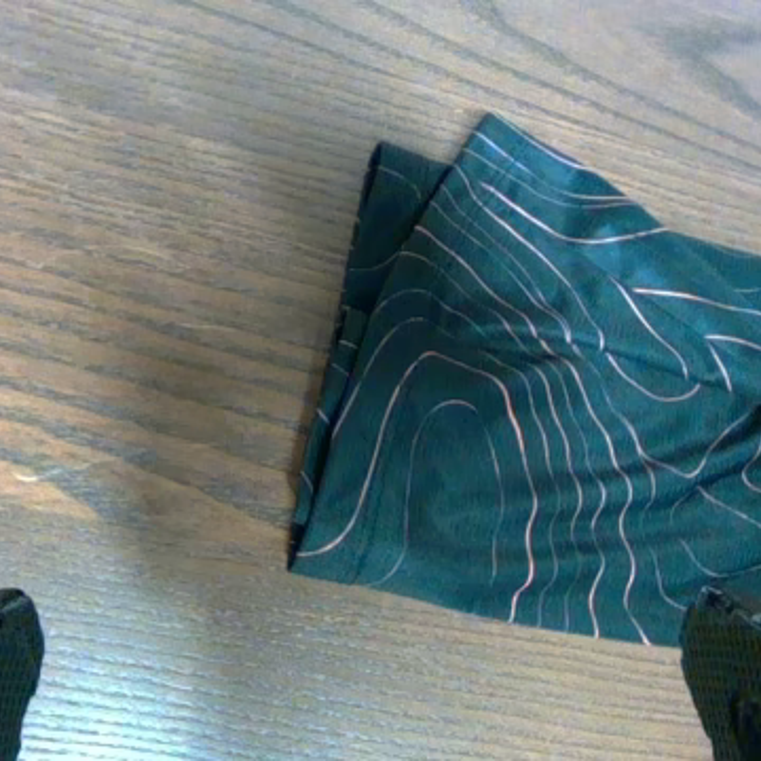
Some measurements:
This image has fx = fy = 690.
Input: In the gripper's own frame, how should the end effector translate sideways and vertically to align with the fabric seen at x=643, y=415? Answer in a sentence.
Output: In the gripper frame, pointing the fingers straight at the fabric seen at x=643, y=415 calls for a shift of 0.103 meters to the right and 0.050 meters down.
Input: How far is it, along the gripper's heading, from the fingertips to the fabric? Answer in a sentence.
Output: The forward offset of the fabric from the gripper's fingertips along the approach axis is 0.149 meters.
